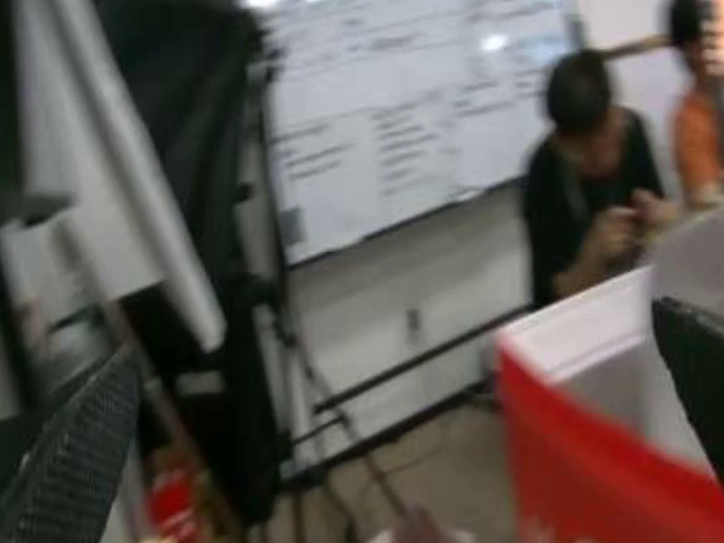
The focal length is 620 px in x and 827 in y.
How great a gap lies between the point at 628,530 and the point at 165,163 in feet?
2.820

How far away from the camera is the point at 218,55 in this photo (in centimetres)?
100.7

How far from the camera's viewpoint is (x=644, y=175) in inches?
66.58

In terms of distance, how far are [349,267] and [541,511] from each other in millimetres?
2209

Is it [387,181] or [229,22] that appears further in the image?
[387,181]

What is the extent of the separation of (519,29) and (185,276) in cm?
195.0

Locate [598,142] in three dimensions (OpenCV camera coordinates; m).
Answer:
(0.610, -0.250, 1.621)

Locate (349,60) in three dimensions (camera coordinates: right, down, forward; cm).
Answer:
(-4.8, -57.6, 225.3)

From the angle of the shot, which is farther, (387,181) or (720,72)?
(387,181)

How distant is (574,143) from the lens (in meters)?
1.642

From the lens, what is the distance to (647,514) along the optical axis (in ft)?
0.672

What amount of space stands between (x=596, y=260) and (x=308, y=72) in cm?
110.5

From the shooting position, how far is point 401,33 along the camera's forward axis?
2309mm

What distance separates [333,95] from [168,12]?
1344 millimetres

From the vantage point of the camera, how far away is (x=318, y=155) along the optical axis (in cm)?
223.4

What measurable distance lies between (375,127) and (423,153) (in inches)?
8.29

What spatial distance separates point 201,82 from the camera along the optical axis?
0.994 meters

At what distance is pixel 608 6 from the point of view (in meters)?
2.659

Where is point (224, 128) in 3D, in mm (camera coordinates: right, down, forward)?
(-233, -180, 1031)

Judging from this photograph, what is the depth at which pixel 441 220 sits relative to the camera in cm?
260.6
